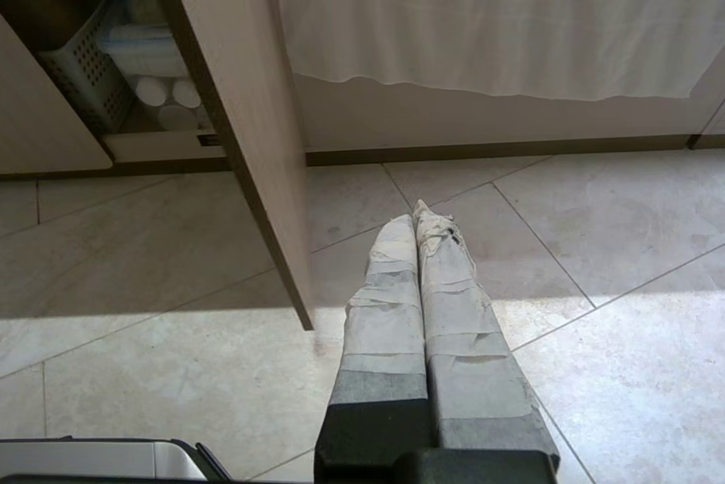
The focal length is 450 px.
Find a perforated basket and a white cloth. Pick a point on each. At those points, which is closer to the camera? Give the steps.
Perforated basket: at (84, 73), depth ~ 88.7 cm
White cloth: at (547, 49), depth ~ 78.0 cm
Compare the depths: 78.0 < 88.7
Closer: white cloth
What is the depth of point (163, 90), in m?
0.899
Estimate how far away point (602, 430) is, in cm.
69.4
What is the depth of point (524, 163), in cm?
101.4
